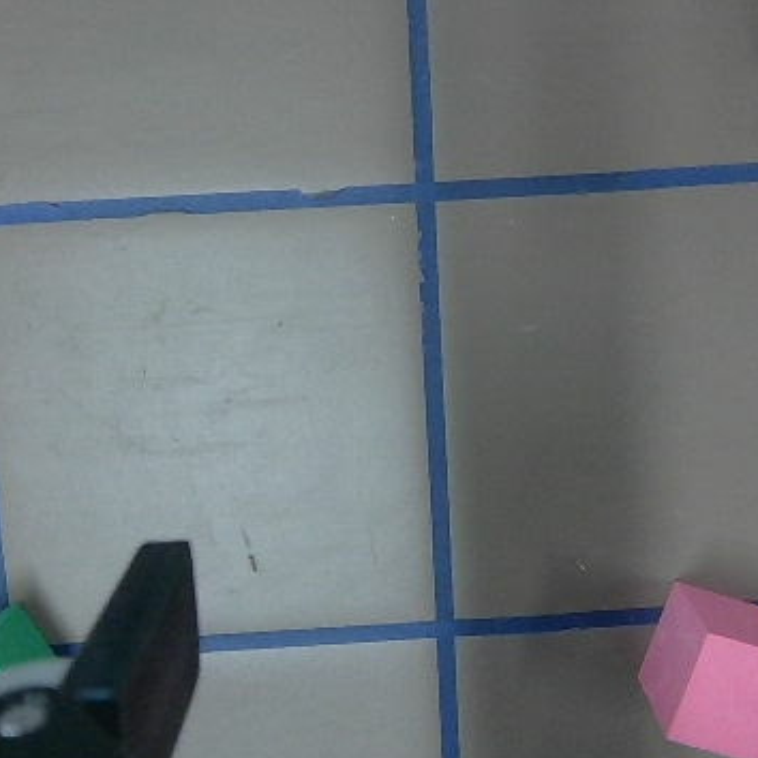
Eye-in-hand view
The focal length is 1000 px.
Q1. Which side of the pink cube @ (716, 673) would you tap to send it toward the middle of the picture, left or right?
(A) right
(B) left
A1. (A) right

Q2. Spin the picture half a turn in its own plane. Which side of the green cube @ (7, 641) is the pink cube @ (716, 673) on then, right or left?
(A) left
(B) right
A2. (A) left

